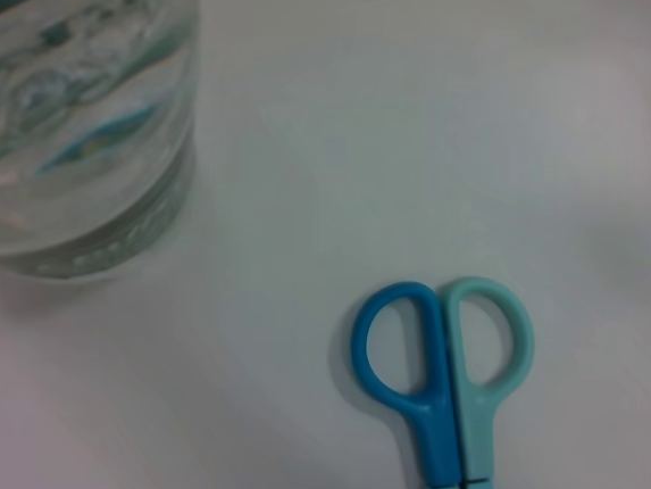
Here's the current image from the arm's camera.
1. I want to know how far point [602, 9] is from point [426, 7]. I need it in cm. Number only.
9.7
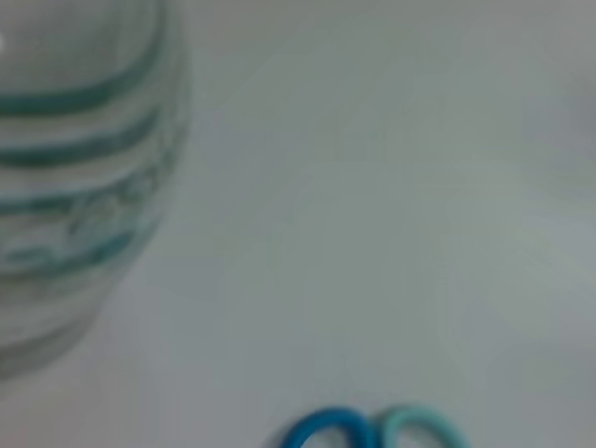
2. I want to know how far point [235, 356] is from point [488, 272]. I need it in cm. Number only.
7.6
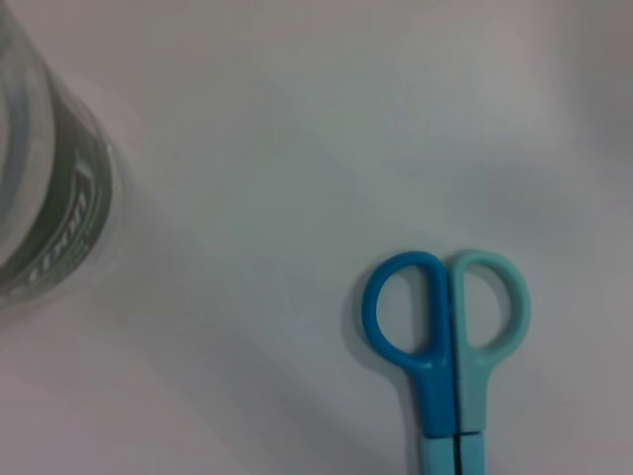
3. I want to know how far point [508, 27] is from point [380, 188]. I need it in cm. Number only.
10.9
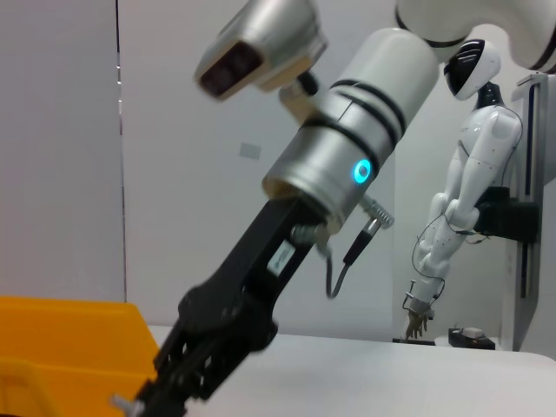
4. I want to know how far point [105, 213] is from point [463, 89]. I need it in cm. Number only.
154.0
